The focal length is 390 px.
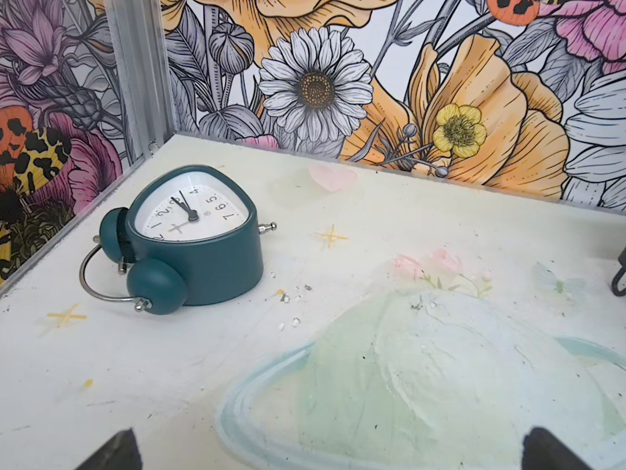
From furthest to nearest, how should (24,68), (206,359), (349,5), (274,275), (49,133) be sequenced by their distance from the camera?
(349,5) > (49,133) > (24,68) > (274,275) > (206,359)

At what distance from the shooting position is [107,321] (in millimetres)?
255

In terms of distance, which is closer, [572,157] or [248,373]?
[248,373]

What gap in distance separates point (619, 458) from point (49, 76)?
0.483 m

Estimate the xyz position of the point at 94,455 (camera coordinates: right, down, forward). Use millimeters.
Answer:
(-45, 43, 84)

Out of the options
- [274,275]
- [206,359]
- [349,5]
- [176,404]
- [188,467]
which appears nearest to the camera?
[188,467]

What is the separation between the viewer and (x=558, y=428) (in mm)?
218

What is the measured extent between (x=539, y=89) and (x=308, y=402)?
370mm

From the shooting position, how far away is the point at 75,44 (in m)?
0.364

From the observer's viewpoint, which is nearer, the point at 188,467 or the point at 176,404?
the point at 188,467

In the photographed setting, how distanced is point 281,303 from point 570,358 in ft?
0.658

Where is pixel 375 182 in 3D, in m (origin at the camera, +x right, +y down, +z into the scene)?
(0.067, -0.052, 0.408)

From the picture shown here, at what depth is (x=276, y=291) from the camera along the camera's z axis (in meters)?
0.281

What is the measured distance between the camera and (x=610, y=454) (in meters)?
0.209

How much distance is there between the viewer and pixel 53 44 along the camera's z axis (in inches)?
13.44

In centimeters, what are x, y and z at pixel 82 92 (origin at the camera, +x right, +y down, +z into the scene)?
(-21.9, -12.7, 38.4)

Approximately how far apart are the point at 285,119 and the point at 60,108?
22.2cm

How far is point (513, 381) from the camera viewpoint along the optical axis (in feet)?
0.783

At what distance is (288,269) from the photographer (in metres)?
0.299

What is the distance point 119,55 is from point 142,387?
339 millimetres

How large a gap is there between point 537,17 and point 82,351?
45.0cm

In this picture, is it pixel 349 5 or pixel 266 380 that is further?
pixel 349 5

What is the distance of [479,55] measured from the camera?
38.4 cm
